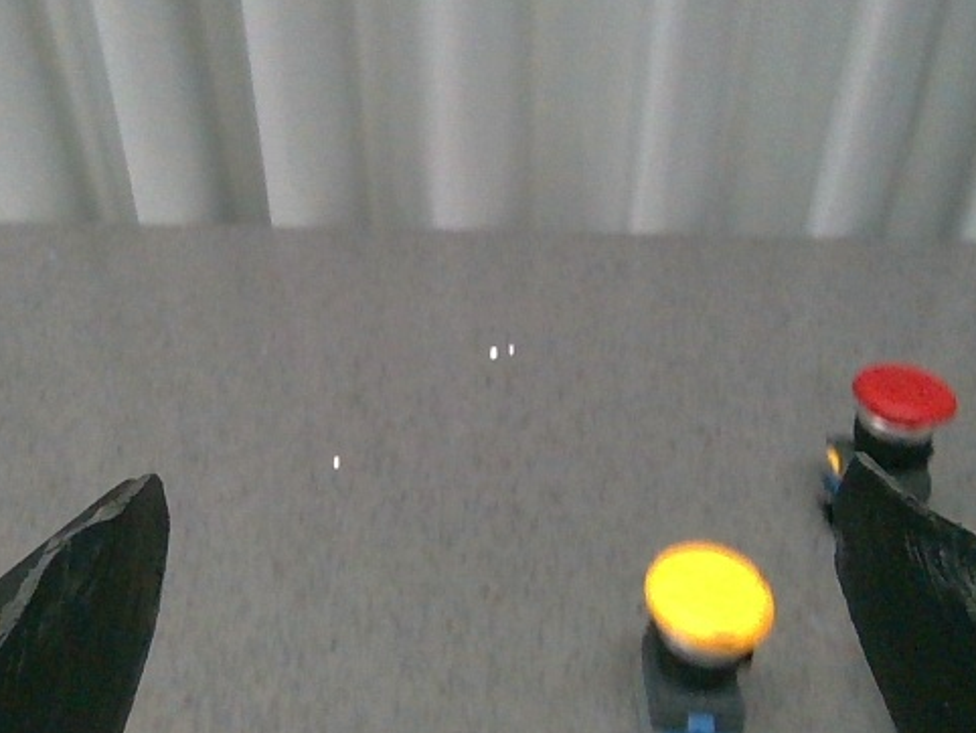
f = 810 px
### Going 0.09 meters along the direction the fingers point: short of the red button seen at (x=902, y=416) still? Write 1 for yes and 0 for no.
1

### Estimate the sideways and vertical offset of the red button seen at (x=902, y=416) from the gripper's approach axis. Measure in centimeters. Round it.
18 centimeters right, 12 centimeters down.

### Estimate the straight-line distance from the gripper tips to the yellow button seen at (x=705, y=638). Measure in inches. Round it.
7 inches.

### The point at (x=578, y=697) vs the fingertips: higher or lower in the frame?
Lower.

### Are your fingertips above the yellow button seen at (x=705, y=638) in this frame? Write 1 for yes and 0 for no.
1.

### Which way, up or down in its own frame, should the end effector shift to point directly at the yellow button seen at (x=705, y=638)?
Down.

